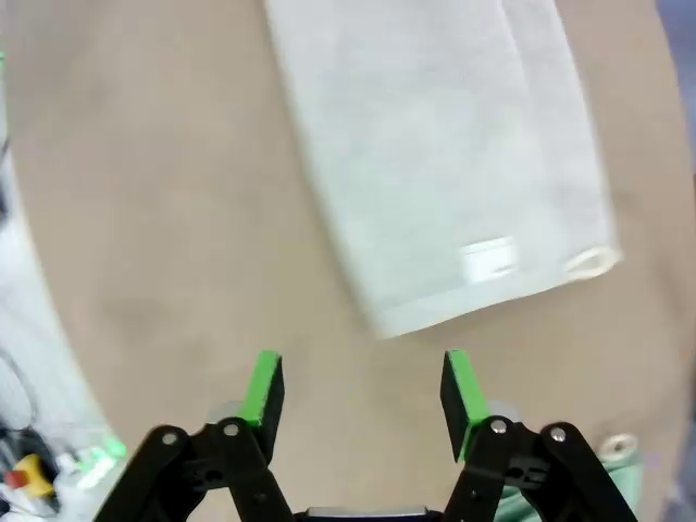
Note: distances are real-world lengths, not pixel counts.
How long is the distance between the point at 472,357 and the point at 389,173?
0.482ft

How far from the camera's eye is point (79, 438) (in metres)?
0.510

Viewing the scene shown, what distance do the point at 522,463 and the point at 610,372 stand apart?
262 millimetres

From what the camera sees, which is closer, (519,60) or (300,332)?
(519,60)

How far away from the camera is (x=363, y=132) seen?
0.246 m

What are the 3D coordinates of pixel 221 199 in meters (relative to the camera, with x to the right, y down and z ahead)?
(-0.090, -0.049, 0.265)

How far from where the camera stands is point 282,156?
0.254 m

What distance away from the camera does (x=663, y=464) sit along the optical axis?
0.977 ft

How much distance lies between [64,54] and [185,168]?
0.566ft

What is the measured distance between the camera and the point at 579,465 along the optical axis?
3.10 inches

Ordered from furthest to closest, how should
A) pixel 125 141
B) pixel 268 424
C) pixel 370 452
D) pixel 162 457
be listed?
1. pixel 370 452
2. pixel 125 141
3. pixel 268 424
4. pixel 162 457

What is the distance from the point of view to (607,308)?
0.867 feet

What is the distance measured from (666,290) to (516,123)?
196 millimetres

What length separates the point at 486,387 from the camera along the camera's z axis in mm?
286

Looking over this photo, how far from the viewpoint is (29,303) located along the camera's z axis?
465 millimetres

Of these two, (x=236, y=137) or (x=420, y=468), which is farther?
(x=420, y=468)

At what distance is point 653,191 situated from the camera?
0.240 metres

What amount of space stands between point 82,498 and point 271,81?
2.003 ft

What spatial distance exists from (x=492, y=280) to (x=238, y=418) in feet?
0.694

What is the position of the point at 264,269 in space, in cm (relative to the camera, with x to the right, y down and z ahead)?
(-6.0, 0.0, 27.5)

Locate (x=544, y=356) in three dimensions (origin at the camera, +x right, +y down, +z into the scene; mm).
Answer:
(151, 67, 277)

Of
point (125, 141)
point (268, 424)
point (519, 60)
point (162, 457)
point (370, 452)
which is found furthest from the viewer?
point (370, 452)

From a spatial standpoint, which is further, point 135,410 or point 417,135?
point 135,410
